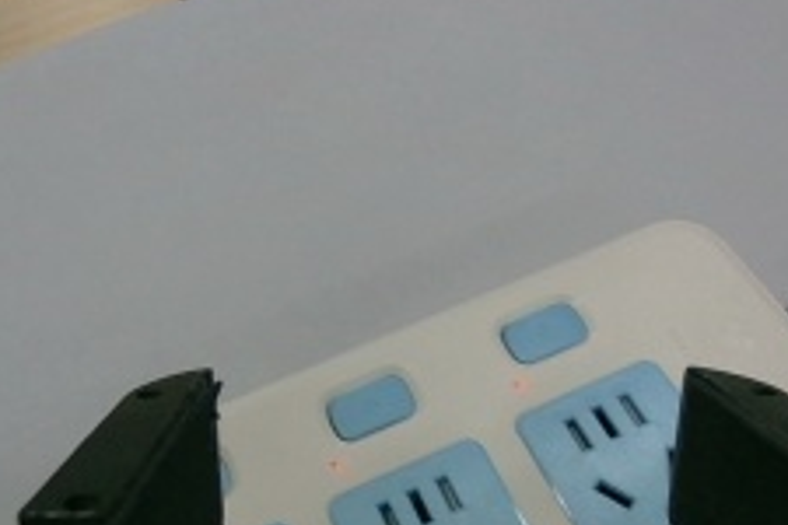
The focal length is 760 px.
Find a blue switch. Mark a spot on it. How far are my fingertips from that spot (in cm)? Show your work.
Where the fingertips would meet: pixel (453, 418), depth ≈ 11.4 cm
Blue switch: pixel (372, 407), depth ≈ 16.4 cm
Ahead = object depth − fingertip depth = 16.4 − 11.4 = 5.0 cm
Right of the fingertips ≈ -1.3 cm
Down from the fingertips ≈ 0.1 cm
Distance = √(ahead² + right² + down²) = √(5.0² + (-1.3)² + 0.1²) = 5.2 cm
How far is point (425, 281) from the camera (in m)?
0.217
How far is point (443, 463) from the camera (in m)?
0.155
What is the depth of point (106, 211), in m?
0.242
